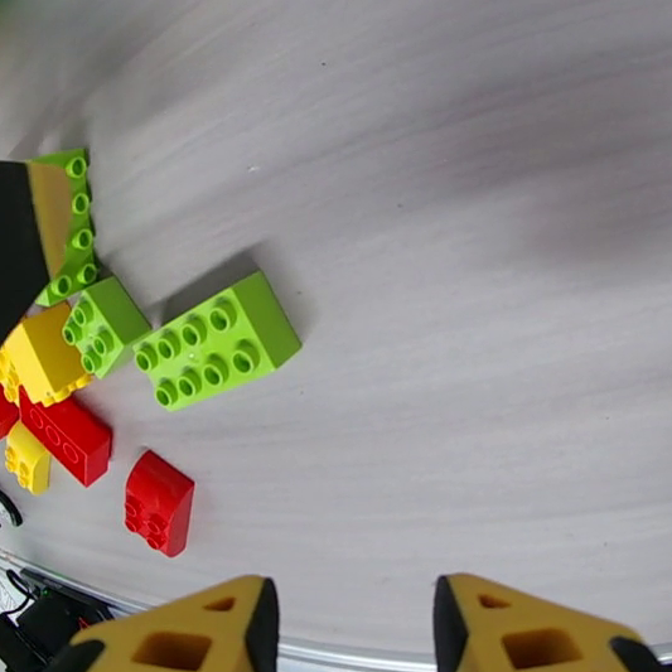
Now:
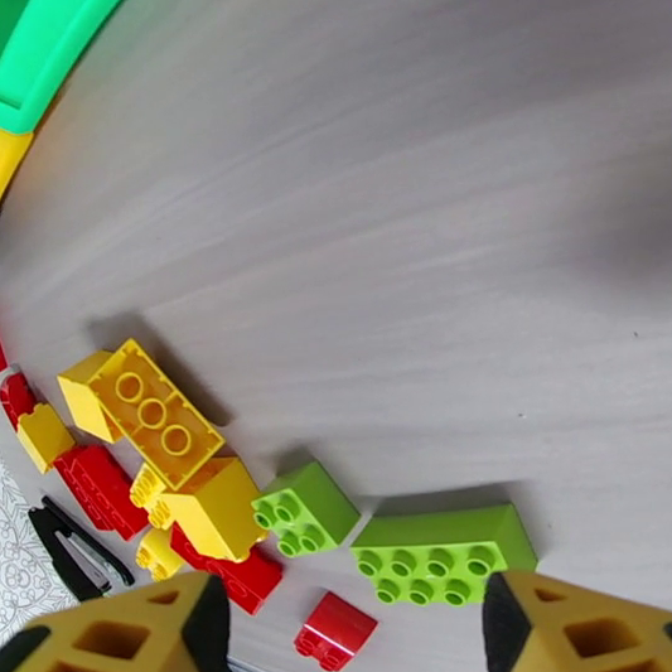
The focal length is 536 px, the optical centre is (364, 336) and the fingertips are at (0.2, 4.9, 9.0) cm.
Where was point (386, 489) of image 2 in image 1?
[165, 290]
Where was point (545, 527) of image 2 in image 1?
[296, 295]
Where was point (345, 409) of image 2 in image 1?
[128, 211]
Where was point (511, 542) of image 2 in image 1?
[258, 306]
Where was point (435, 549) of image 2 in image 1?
[189, 316]
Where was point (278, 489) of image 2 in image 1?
[78, 297]
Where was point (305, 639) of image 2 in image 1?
[130, 509]
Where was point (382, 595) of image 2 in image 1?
[161, 395]
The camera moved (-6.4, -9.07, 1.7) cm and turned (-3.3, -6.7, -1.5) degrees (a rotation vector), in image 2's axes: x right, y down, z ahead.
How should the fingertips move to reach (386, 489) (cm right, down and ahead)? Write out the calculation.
In image 1: (165, 290)
Lens distortion: small
With the camera's turn undone = (165, 290) rotated by (3.3, 6.7, 1.5) degrees = (234, 257)
Parallax in y = 257 − 489 = -232 px
Pixels from centre = 257 − 336 = -79 px
Depth = (focal length × move down − pixels from centre × move ahead) ÷ parallax = (536 × (-9.07) − (-79) × 1.7) ÷ (-232) = (-4861.52 − (-134.3)) ÷ (-232) = -4727.22 ÷ (-232) = 20.4 cm
Right of the camera ≈ 0.9 cm
Down from the camera ≈ 6.0 cm
Offset = (right, down, depth) − fingertips = (0.9, 6.0, 20.4) − (0.2, 4.9, 9.0) = (0.7, 1.1, 11.4) cm
Between the fingers? no
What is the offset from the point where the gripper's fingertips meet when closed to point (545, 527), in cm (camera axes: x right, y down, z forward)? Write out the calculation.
In image 1: (296, 295)
Lens distortion: too large to triangulate
Depth by eye ≈ 16.6 cm
Right of the camera ≈ 6.2 cm
Down from the camera ≈ 6.5 cm
Offset = (right, down, depth) − fingertips = (6.2, 6.5, 16.6) − (0.2, 4.9, 9.0) = (6.0, 1.6, 7.6) cm
Between the fingers? no
